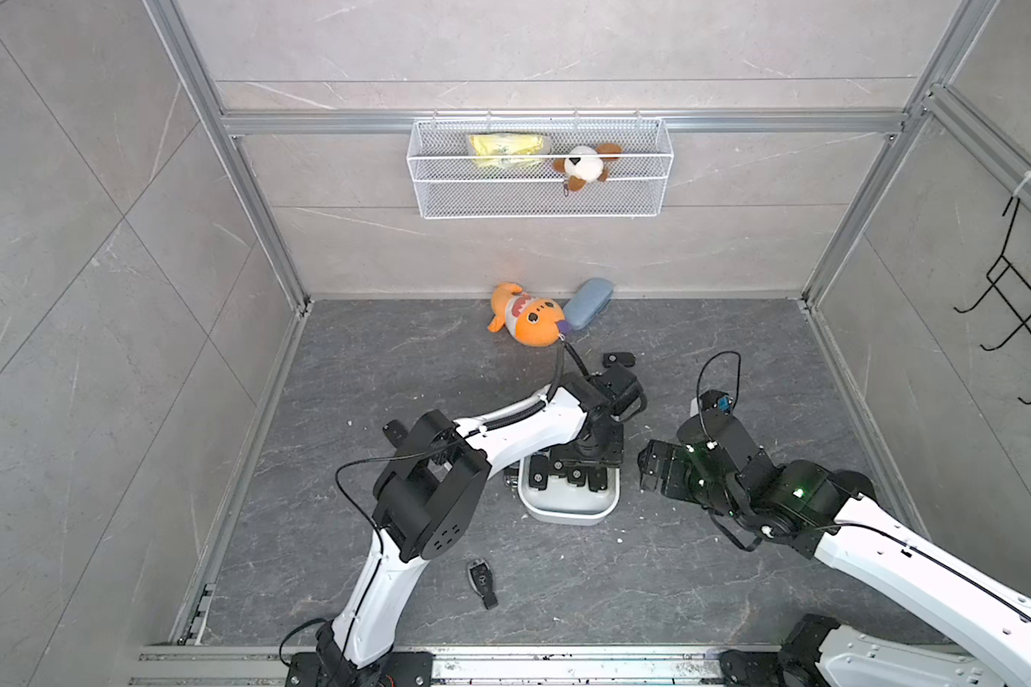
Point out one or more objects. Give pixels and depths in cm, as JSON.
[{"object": "orange plush toy", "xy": [536, 322], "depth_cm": 107.2}, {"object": "blue grey pouch", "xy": [590, 296], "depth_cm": 120.1}, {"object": "yellow item in basket", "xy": [487, 150], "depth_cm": 85.5}, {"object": "brown white plush dog", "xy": [583, 164], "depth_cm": 87.2}, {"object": "black silver key front", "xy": [481, 574], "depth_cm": 83.4}]
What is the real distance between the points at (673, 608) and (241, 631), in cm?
64.4
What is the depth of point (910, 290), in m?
1.000
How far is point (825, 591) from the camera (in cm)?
82.8
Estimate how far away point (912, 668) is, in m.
0.547
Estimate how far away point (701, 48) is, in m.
0.858
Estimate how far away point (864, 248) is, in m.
1.102
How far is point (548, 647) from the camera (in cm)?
78.1
